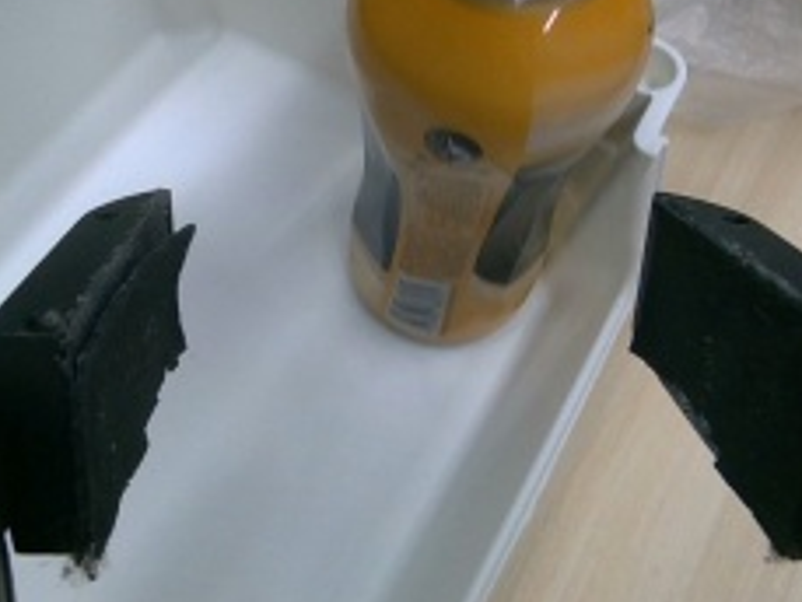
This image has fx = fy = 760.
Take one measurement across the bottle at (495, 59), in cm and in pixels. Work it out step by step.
Physical size ≈ 5.4 cm
Edge pixels: (355, 59), (646, 59)
Size in pixels = 646 − 355 = 291 px
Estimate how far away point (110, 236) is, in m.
0.09
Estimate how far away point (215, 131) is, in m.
0.28
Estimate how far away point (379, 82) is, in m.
0.14
